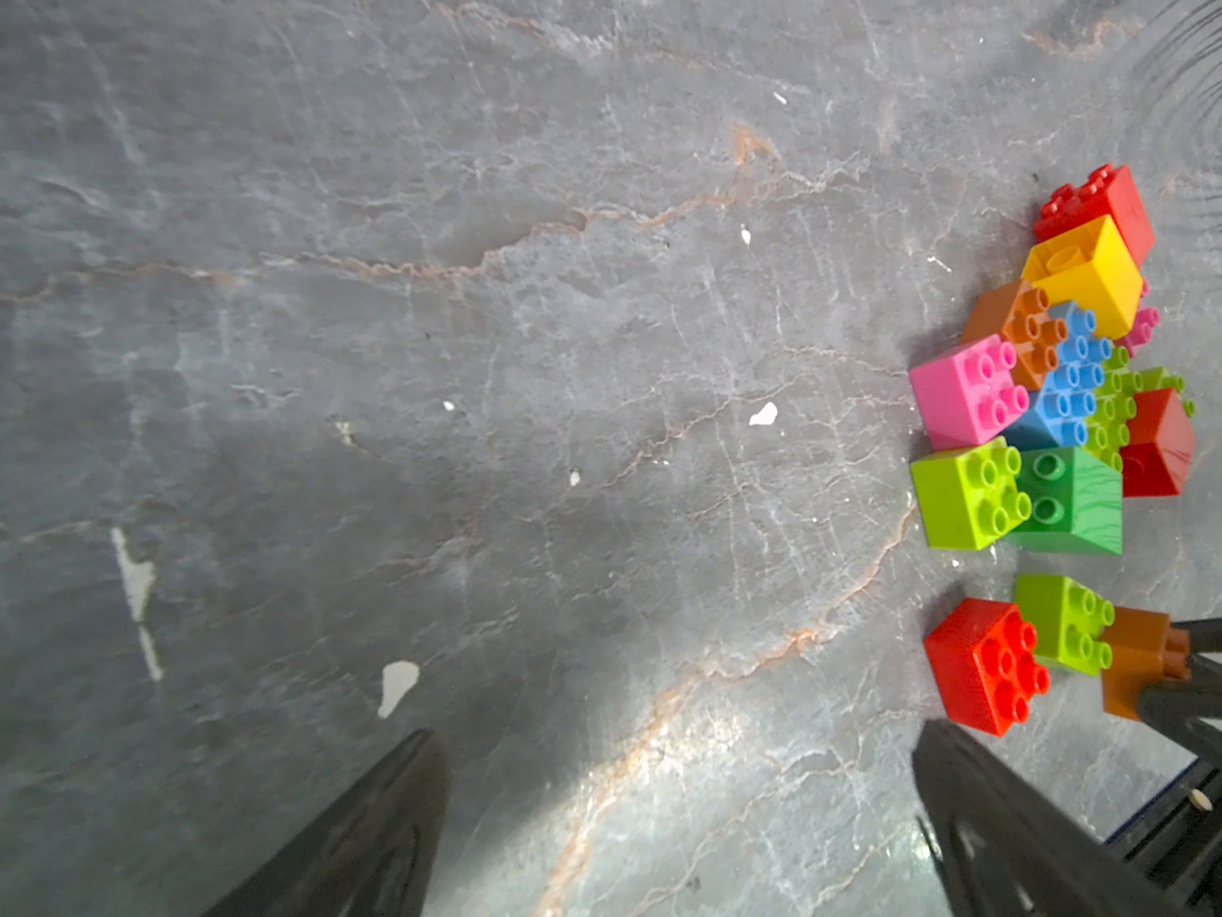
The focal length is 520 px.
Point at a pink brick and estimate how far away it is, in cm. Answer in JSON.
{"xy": [968, 396], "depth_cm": 18.4}
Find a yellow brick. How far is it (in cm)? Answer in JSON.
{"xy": [1080, 265], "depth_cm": 22.7}
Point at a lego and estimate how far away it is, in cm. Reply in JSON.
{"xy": [978, 647], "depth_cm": 17.5}
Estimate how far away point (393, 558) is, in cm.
10.9
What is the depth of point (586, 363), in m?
0.134
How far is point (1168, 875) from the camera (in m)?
0.272
